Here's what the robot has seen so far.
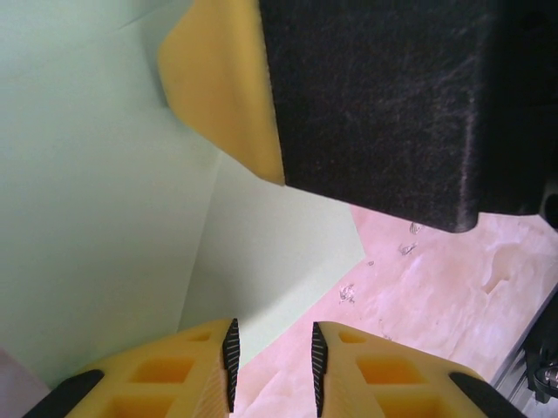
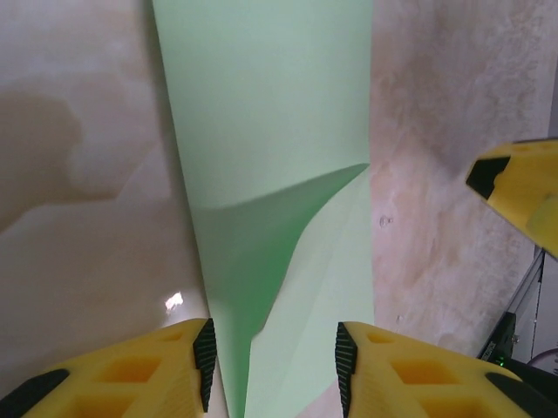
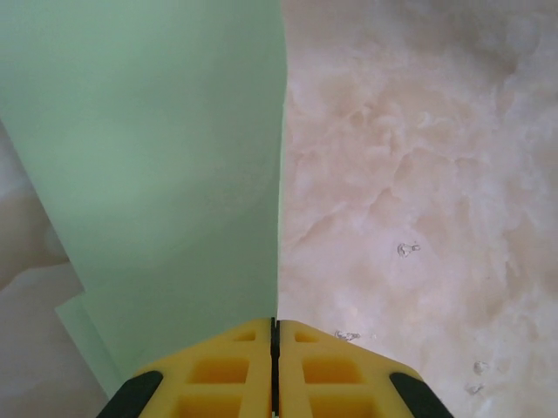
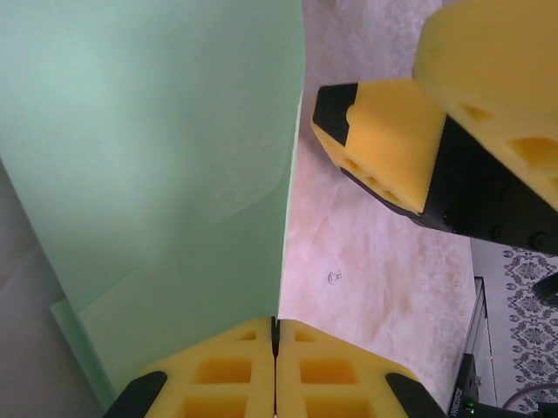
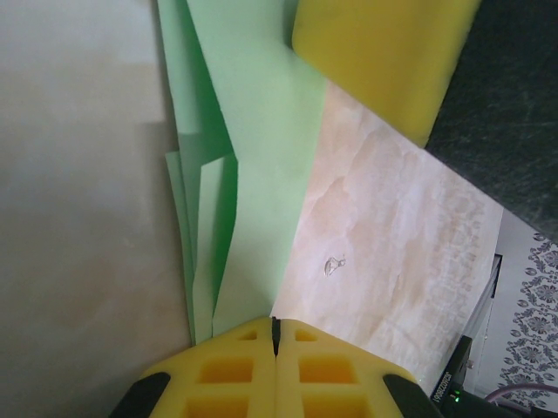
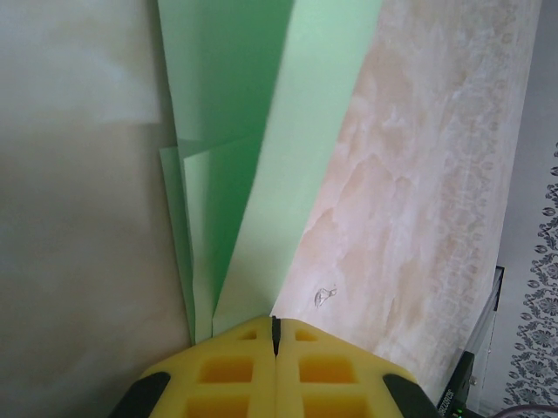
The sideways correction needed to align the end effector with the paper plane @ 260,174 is 0.3 cm to the left.
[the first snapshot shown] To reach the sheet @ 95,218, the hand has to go left.
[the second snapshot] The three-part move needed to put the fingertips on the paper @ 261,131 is 0.5 cm to the left, 4.6 cm up and 4.5 cm forward.
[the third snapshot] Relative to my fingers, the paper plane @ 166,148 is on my left.
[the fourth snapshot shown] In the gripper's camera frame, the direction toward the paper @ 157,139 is up.
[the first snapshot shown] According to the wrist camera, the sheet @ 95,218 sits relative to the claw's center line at 3.6 cm up.
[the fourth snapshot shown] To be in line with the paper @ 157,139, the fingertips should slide 3.4 cm to the left.
